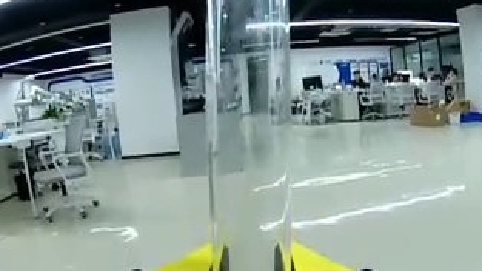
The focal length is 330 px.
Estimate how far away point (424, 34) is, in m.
5.390
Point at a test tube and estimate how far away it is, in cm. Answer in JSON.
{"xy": [248, 114], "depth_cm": 9.0}
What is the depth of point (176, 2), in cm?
468.1
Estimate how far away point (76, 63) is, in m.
5.099
